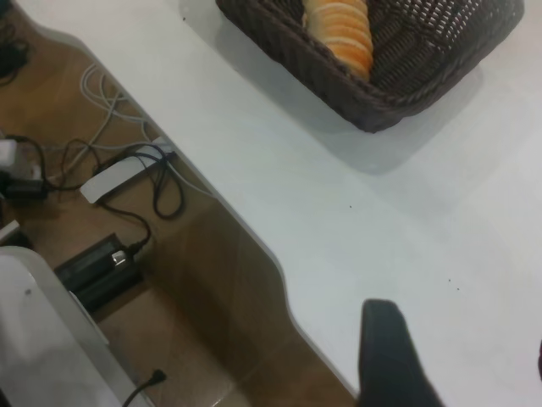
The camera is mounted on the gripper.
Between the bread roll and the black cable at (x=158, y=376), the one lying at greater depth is the black cable.
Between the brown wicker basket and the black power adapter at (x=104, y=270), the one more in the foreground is the brown wicker basket.
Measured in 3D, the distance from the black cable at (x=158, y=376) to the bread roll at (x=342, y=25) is 16.0 in.
